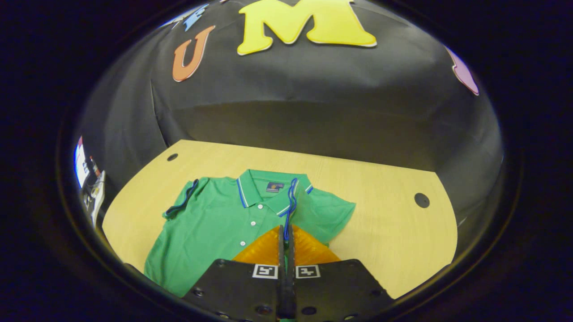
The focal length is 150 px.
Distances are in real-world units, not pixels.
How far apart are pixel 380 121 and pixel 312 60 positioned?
0.718 ft

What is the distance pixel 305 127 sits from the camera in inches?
14.05

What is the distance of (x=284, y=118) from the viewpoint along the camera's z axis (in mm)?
353

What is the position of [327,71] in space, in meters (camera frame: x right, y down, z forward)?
(0.084, -0.221, 0.232)

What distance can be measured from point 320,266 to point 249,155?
407 millimetres

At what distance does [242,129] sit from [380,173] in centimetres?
43.7

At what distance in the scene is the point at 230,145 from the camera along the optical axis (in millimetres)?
498

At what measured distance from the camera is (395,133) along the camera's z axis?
0.276 metres

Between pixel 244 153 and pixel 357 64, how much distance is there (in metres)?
0.423

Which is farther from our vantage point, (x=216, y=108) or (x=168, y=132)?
(x=168, y=132)

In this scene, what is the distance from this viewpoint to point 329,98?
0.909ft

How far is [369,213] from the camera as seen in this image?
0.775 feet

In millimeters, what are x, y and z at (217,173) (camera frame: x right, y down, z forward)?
(-193, 27, 363)

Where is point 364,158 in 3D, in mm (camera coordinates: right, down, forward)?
(219, -21, 370)

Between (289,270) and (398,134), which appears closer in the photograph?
(289,270)

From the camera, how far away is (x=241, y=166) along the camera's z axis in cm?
38.8

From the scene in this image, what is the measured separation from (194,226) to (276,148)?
0.339 m

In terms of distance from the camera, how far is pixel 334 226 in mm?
221

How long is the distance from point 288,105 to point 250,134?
0.171 meters

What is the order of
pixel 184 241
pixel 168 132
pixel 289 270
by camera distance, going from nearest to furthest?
pixel 289 270, pixel 184 241, pixel 168 132

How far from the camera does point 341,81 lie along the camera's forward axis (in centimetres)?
23.8

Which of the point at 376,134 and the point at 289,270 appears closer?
the point at 289,270

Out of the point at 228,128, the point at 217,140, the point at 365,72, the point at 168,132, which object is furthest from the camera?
the point at 168,132
